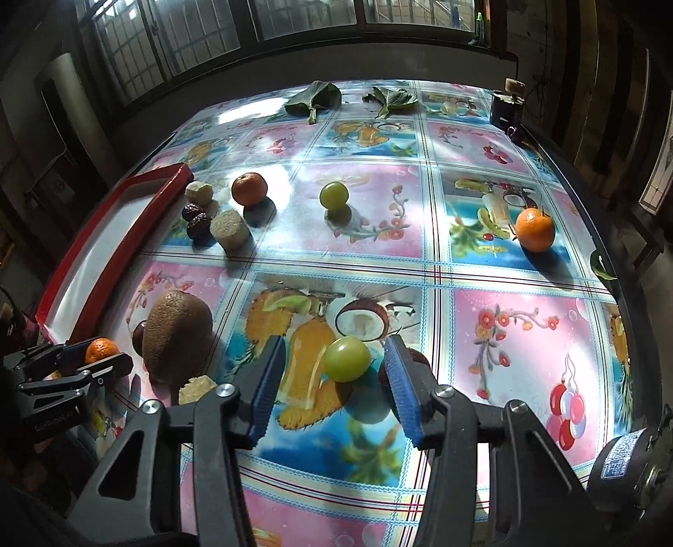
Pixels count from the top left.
true width of the green grape near (x=347, y=357) (cm) = 3
the green grape near (x=347, y=357) z-depth (cm) = 13
camera-to-small orange near (x=536, y=232) distance (cm) = 15
